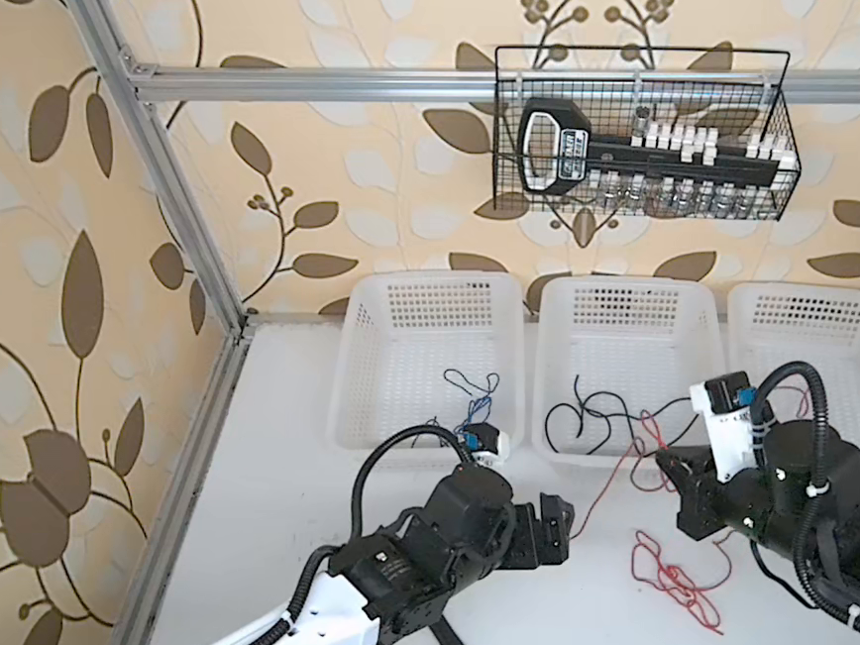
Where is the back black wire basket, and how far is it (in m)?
(581, 131), 0.833 m
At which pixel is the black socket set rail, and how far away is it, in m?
(558, 145), 0.848 m
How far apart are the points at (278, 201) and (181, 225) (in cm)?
15.4
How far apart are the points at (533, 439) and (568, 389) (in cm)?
18.4
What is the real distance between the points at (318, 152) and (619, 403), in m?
0.56
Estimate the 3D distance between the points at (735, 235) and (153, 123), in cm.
84.4
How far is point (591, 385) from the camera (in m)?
1.14
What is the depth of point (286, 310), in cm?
125.9
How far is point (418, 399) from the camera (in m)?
1.13
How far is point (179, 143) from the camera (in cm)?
101.8
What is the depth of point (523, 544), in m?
0.71
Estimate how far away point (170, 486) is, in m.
1.09
